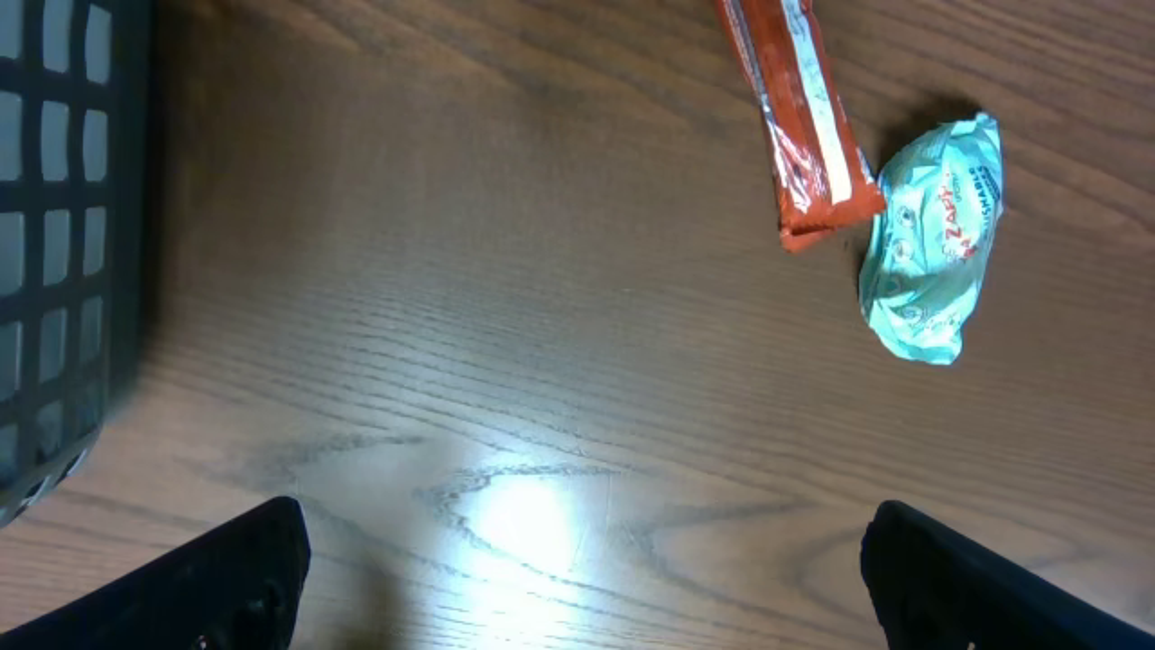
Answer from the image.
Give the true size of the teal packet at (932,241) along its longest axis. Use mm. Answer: around 117 millimeters
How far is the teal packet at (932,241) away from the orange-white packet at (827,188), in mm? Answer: around 56 millimeters
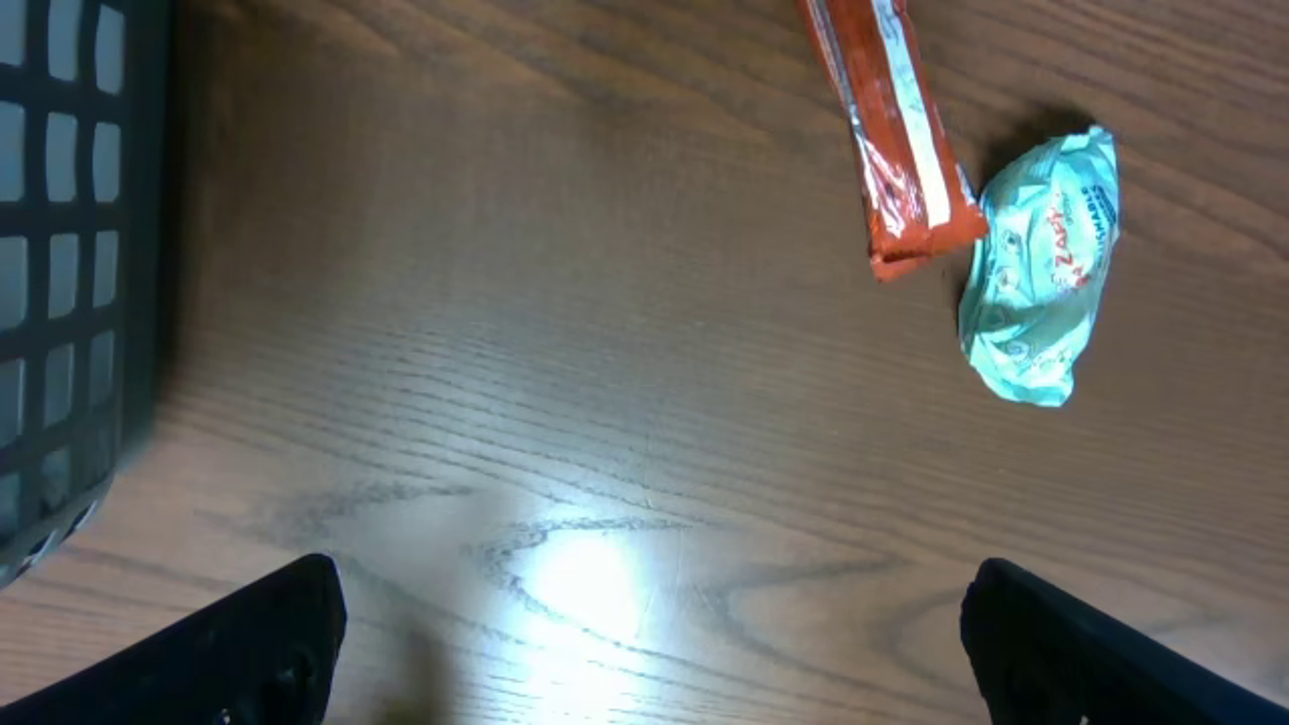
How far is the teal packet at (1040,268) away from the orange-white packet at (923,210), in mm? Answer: around 57 millimeters
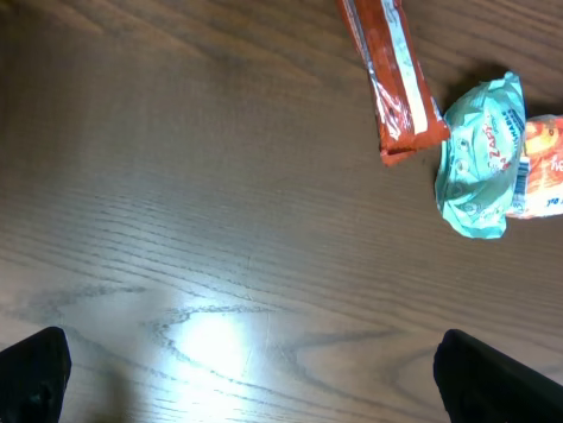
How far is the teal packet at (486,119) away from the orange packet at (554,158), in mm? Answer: around 63 millimeters
